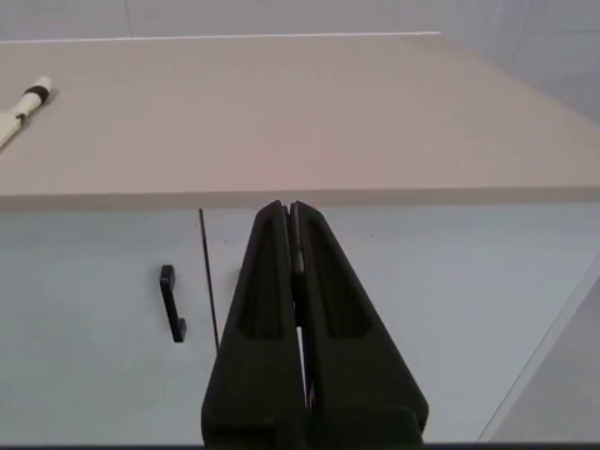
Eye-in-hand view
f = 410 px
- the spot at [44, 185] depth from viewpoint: 0.34 m
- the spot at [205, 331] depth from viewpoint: 0.50 m
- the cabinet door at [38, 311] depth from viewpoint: 0.45 m
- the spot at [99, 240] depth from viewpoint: 0.39 m
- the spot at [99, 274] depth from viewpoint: 0.42 m
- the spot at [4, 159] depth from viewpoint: 0.37 m
